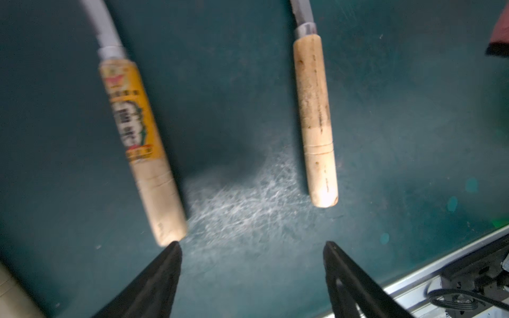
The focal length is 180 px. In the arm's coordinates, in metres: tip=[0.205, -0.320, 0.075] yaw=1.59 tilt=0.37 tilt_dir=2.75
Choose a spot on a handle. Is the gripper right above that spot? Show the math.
Handle: pixel (308, 53)
Spot straight below the gripper: (241, 205)
Error right in the picture ~ 0.049 m
Error up in the picture ~ 0.115 m
Picture right, in the arm's axes = (cos(yaw), sin(yaw)) = (cos(1.59), sin(1.59)) = (-0.019, 1.000)
Picture up, in the arm's axes = (-sin(yaw), cos(yaw)) = (-1.000, -0.019)
Move = error right * picture right + error up * picture up = 0.049 * (-0.019, 1.000) + 0.115 * (-1.000, -0.019) = (-0.116, 0.047) m
Target = tip + move = (0.205, -0.320) + (-0.116, 0.047) = (0.089, -0.273) m
Length of the move = sqrt((-0.116)**2 + 0.047**2) = 0.125 m
Lined up (within 0.02 m)? 0.125 >= 0.02, so no
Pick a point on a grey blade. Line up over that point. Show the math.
Grey blade: pixel (303, 16)
Spot straight below the gripper: (241, 205)
Error right in the picture ~ 0.049 m
Error up in the picture ~ 0.144 m
Picture right, in the arm's axes = (cos(yaw), sin(yaw)) = (cos(1.59), sin(1.59)) = (-0.019, 1.000)
Picture up, in the arm's axes = (-sin(yaw), cos(yaw)) = (-1.000, -0.019)
Move = error right * picture right + error up * picture up = 0.049 * (-0.019, 1.000) + 0.144 * (-1.000, -0.019) = (-0.145, 0.046) m
Target = tip + move = (0.205, -0.320) + (-0.145, 0.046) = (0.060, -0.274) m
Length of the move = sqrt((-0.145)**2 + 0.046**2) = 0.152 m
Lined up to begin with (within 0.02 m)? 0.152 >= 0.02, so no
